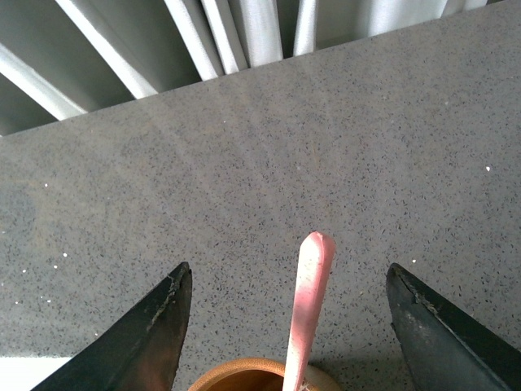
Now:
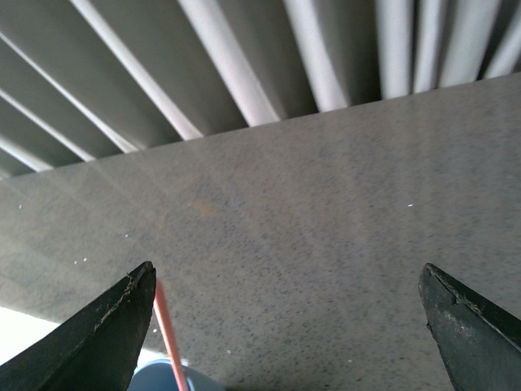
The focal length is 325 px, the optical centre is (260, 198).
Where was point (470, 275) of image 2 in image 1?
[274, 280]
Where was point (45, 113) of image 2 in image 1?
out of view
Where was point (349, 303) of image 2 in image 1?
hidden
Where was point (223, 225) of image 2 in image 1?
[20, 234]
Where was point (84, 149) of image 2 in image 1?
out of view
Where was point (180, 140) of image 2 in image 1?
out of view
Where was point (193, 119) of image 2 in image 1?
out of view
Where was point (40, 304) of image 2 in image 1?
out of view
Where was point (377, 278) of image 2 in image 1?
hidden
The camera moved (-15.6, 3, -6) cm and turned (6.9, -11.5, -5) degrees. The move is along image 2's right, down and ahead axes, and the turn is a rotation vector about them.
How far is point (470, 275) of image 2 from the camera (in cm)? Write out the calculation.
In image 1: (274, 280)
Lens distortion: small
Corrected for the turn = (274, 280) rotated by (-6.9, 11.5, 5) degrees = (333, 330)
Disparity in x = 333 - 470 = -137 px
Pixels from centre = 333 - 260 = 73 px
Depth = (focal length * move right - pixels from centre * move ahead) / disparity = (325 * (-15.6) - 73 * (-6)) / (-137) = (-5070 - (-438)) / (-137) = -4632 / (-137) = 33.8 cm
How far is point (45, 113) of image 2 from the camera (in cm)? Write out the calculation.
In image 1: out of view, so can't triangulate
Depth by eye: about 60.2 cm
